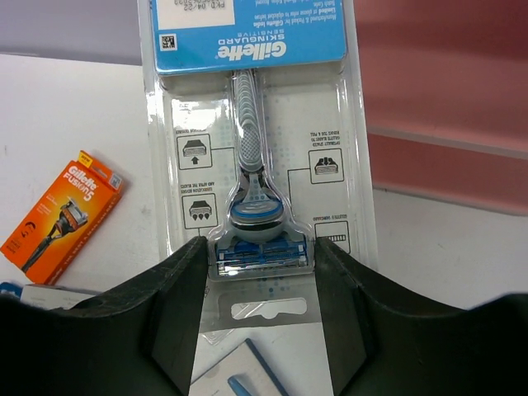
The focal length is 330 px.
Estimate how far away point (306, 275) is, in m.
0.094
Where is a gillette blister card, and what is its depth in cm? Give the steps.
Pixel: (200, 35)
Endpoints: (153, 38), (343, 24)
Apparent size = √((343 − 153)² + (38 − 24)²) = 191 px
Physical size ≈ 8.2 cm
Depth = focal length × physical size / apparent size = 330 × 8.2 / 191 = 14.2 cm
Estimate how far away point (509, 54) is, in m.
0.303
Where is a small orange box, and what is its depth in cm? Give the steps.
Pixel: (70, 210)
Endpoints: (23, 270), (106, 167)
Apparent size = √((106 − 23)² + (270 − 167)²) = 132 px
Physical size ≈ 19.6 cm
Depth = focal length × physical size / apparent size = 330 × 19.6 / 132 = 49.0 cm
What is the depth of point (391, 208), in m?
0.469
